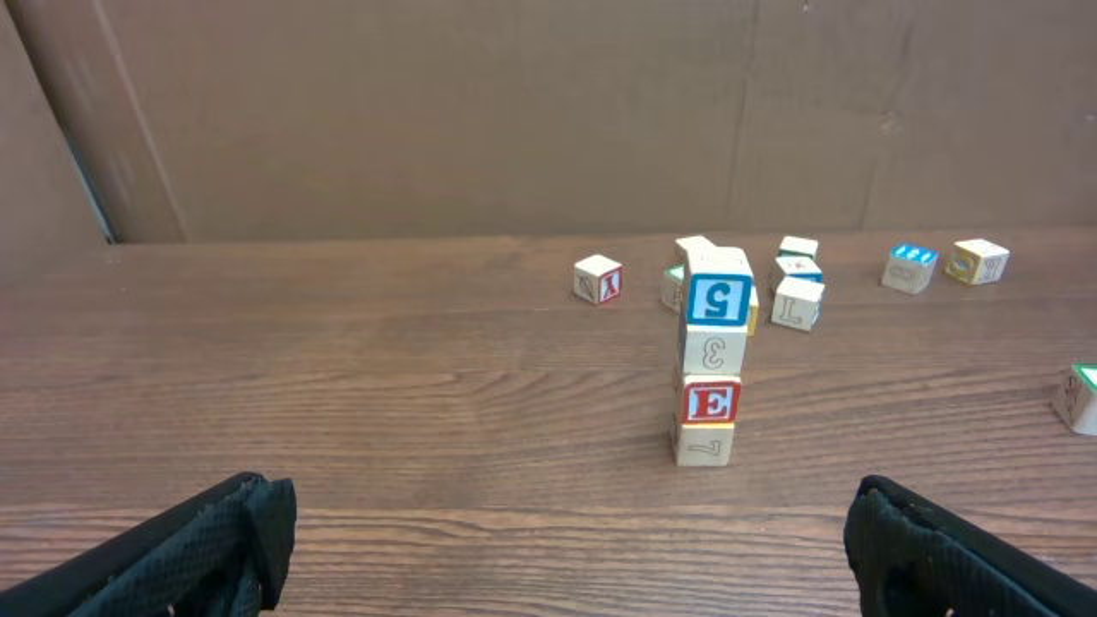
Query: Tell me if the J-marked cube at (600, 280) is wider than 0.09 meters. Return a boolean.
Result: false
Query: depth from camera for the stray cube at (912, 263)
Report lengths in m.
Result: 0.470 meters
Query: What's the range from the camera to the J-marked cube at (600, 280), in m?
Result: 0.470 meters
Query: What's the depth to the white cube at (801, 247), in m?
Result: 0.497 meters
